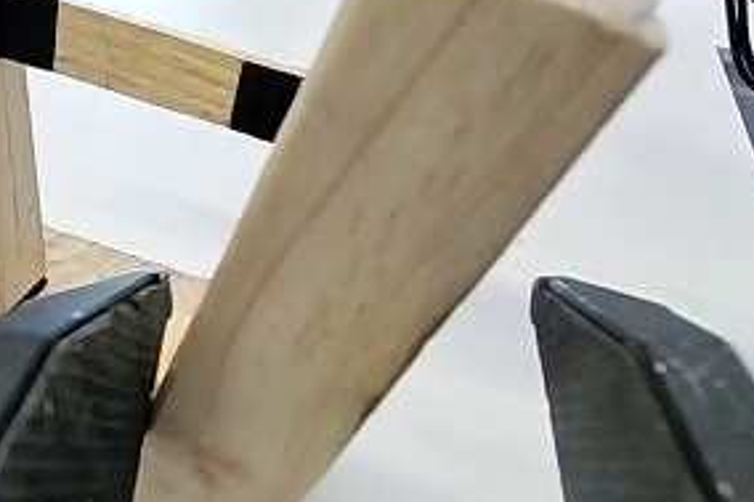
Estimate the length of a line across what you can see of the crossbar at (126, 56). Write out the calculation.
Physical span ≈ 2.0 cm
Edges: (114, 92), (138, 24)
Apparent span = √((138 − 114)² + (92 − 24)²) = 72 px
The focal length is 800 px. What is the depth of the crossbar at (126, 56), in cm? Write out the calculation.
Distance from the camera = focal length × physical span ÷ apparent span = 800 × 2.0 ÷ 72 = 22.2 cm
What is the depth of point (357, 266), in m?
0.082
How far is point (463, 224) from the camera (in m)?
0.078
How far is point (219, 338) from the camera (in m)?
0.090
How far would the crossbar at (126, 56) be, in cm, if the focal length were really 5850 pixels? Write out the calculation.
Distance from the camera = focal length × physical span ÷ apparent span = 5850 × 2.0 ÷ 72 = 162.5 cm
